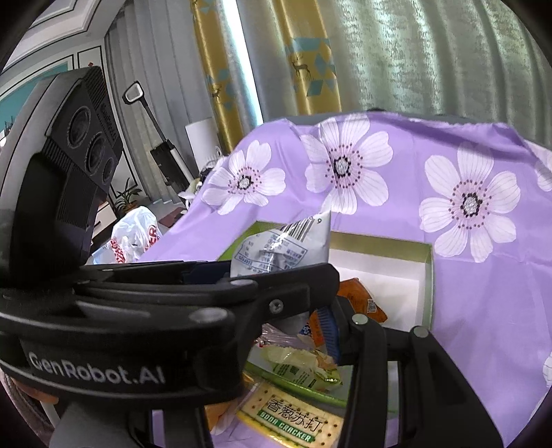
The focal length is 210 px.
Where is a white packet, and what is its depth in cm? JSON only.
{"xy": [286, 248], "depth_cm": 9.6}
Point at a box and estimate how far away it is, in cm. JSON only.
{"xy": [428, 286], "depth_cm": 18.3}
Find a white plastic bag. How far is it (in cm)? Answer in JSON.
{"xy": [135, 234], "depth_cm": 69.8}
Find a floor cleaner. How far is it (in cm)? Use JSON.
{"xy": [169, 165], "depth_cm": 118.7}
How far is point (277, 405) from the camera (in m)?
0.151
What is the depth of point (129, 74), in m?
1.189
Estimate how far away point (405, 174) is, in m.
0.363
